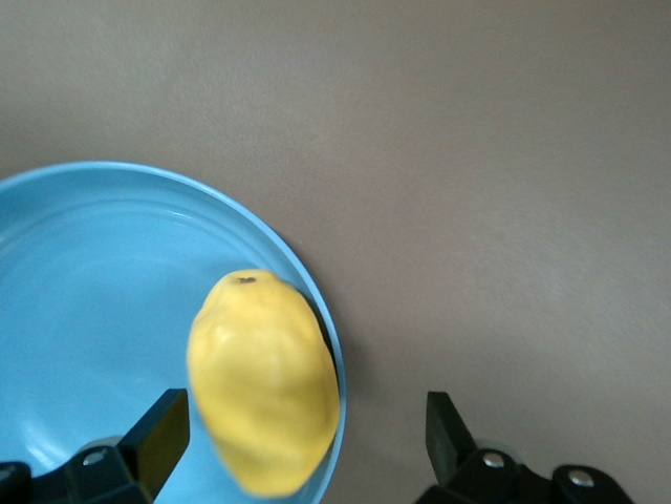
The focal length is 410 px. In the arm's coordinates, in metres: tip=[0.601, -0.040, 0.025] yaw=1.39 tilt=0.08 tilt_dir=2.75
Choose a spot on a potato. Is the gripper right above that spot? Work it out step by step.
Potato: at (264, 378)
Going straight down, the gripper lands at: (311, 401)
Offset right in the picture ≈ -0.015 m
Offset up in the picture ≈ 0.018 m
Picture right, in the arm's axes = (cos(yaw), sin(yaw)) = (cos(1.39), sin(1.39)) = (0.180, 0.984)
Picture up, in the arm's axes = (-sin(yaw), cos(yaw)) = (-0.984, 0.180)
Move = offset right × picture right + offset up × picture up = -0.015 × (0.180, 0.984) + 0.018 × (-0.984, 0.180) = (-0.020, -0.012) m
Goal = tip + move = (0.601, -0.040) + (-0.020, -0.012) = (0.581, -0.052) m
Distance to move = √((-0.020)² + (-0.012)²) = 0.023 m
Lined up (within 0.02 m)? 0.023 ≥ 0.02, so no
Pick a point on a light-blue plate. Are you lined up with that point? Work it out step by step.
Light-blue plate: at (94, 305)
Going straight down, the gripper lands at: (311, 401)
Offset right in the picture ≈ -0.102 m
Offset up in the picture ≈ 0.036 m
Picture right, in the arm's axes = (cos(yaw), sin(yaw)) = (cos(1.39), sin(1.39)) = (0.180, 0.984)
Picture up, in the arm's axes = (-sin(yaw), cos(yaw)) = (-0.984, 0.180)
Move = offset right × picture right + offset up × picture up = -0.102 × (0.180, 0.984) + 0.036 × (-0.984, 0.180) = (-0.054, -0.094) m
Goal = tip + move = (0.601, -0.040) + (-0.054, -0.094) = (0.547, -0.134) m
Distance to move = √((-0.054)² + (-0.094)²) = 0.108 m
Lined up (within 0.02 m)? 0.108 ≥ 0.02, so no
